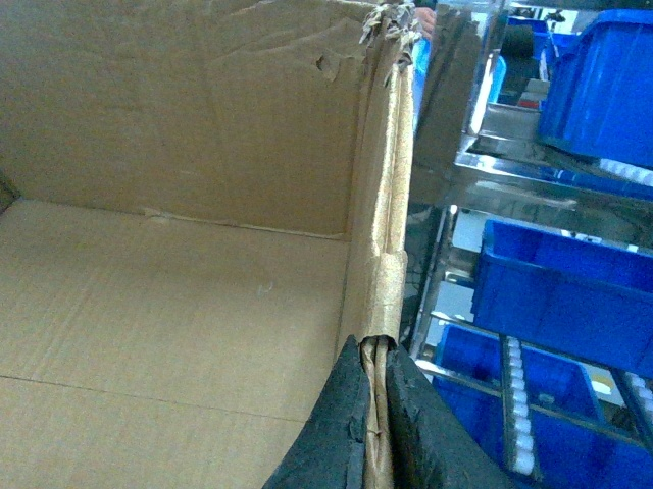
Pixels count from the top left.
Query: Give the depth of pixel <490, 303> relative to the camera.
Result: 88.8 cm.
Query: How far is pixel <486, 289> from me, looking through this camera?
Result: 86.8 cm.
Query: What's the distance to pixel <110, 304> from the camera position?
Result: 29.6 cm.
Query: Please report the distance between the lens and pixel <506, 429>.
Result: 72.4 cm.
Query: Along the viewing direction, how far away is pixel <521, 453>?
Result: 62.2 cm.
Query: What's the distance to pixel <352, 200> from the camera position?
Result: 28.3 cm.
